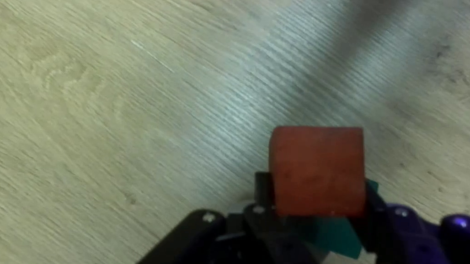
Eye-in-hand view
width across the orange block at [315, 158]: 4 cm
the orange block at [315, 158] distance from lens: 16 cm
